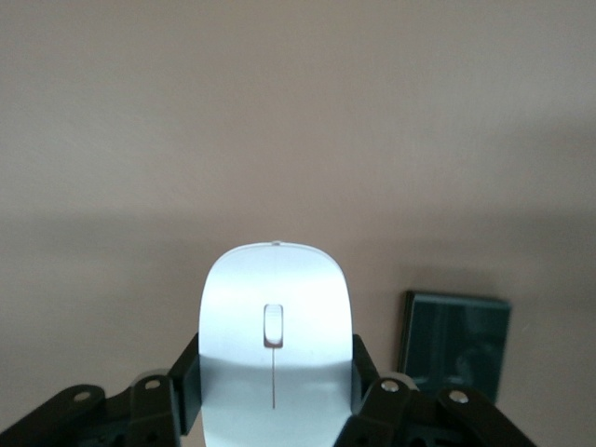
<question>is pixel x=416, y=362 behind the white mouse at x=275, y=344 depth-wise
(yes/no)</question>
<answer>Yes</answer>
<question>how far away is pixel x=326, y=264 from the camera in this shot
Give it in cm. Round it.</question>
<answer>14 centimetres</answer>
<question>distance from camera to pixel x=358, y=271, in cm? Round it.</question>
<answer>27 centimetres</answer>
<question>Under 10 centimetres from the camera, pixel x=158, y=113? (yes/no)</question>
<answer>No</answer>
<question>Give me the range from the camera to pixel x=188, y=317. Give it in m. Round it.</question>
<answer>0.27 metres</answer>
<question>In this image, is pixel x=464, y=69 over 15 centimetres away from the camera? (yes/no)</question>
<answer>Yes</answer>
